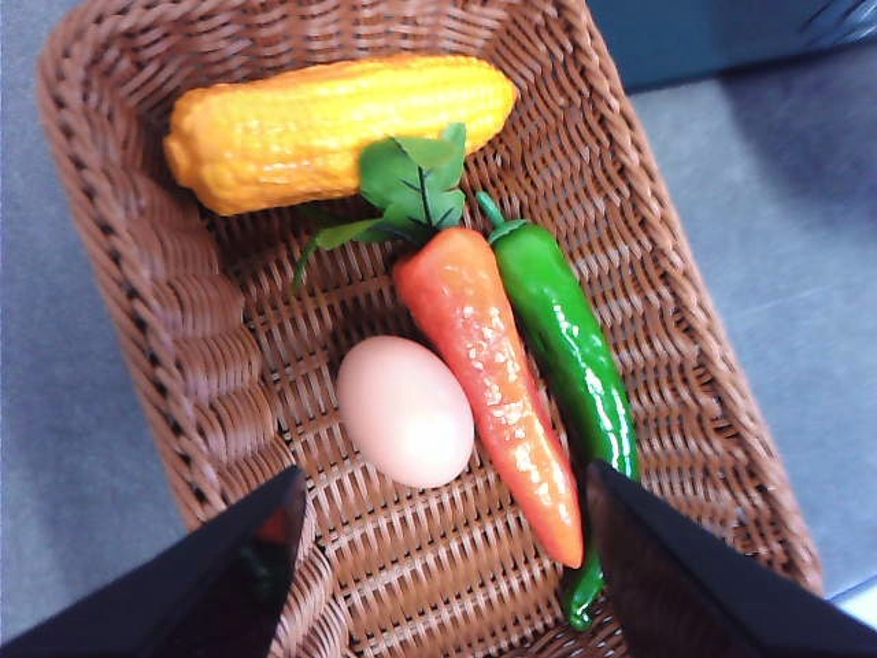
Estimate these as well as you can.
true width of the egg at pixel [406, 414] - 43 mm
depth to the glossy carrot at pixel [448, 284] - 227 mm
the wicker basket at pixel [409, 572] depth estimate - 248 mm
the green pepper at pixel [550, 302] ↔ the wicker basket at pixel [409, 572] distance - 121 mm
